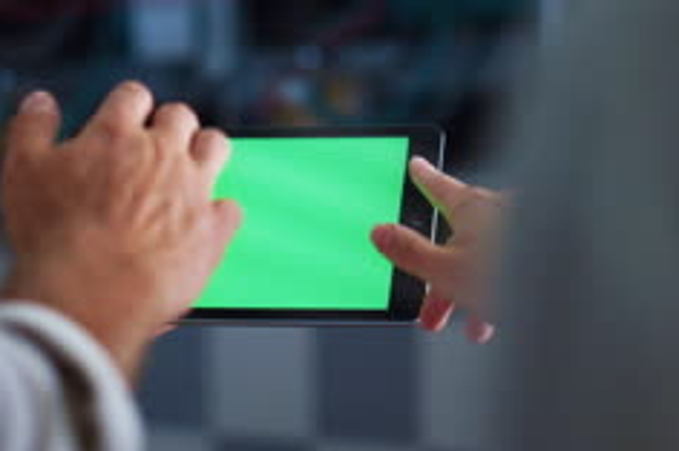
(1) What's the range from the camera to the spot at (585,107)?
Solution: 17.3 in.
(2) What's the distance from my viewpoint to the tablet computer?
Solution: 35.9 in.
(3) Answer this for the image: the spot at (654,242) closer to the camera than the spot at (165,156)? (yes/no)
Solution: Yes.
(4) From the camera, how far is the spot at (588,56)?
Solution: 17.3 in.
